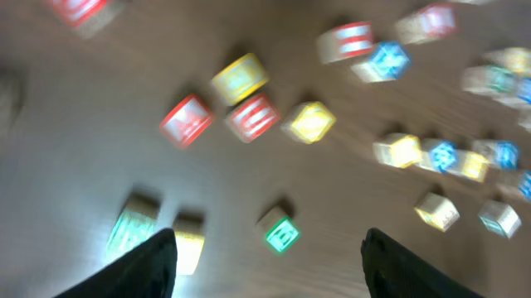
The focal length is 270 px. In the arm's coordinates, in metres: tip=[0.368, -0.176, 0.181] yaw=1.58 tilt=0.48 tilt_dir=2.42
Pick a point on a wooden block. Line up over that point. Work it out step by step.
Wooden block: at (436, 209)
Going straight down, the gripper lands at: (205, 163)
Gap right in the picture: about 0.277 m
Gap up in the picture: about -0.065 m
Picture right, in the arm's axes = (cos(yaw), sin(yaw)) = (cos(1.58), sin(1.58)) = (-0.009, 1.000)
Picture up, in the arm's axes = (-sin(yaw), cos(yaw)) = (-1.000, -0.009)
Move = gap right * picture right + gap up * picture up = 0.277 * (-0.009, 1.000) + (-0.065) * (-1.000, -0.009) = (0.063, 0.278) m
Target = tip + move = (0.368, -0.176) + (0.063, 0.278) = (0.431, 0.102) m
Length of the move = sqrt(0.063^2 + 0.278^2) = 0.285 m
Lined up before moving (within 0.02 m)? 0.285 >= 0.02, so no
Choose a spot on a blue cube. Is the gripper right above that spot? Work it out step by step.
Blue cube: at (390, 61)
Going straight down, the gripper lands at: (205, 163)
Gap right in the picture: about 0.187 m
Gap up in the picture: about 0.107 m
Picture right, in the arm's axes = (cos(yaw), sin(yaw)) = (cos(1.58), sin(1.58)) = (-0.009, 1.000)
Picture up, in the arm's axes = (-sin(yaw), cos(yaw)) = (-1.000, -0.009)
Move = gap right * picture right + gap up * picture up = 0.187 * (-0.009, 1.000) + 0.107 * (-1.000, -0.009) = (-0.109, 0.186) m
Target = tip + move = (0.368, -0.176) + (-0.109, 0.186) = (0.259, 0.010) m
Length of the move = sqrt((-0.109)^2 + 0.186^2) = 0.216 m
Lined up (within 0.02 m)? 0.216 >= 0.02, so no
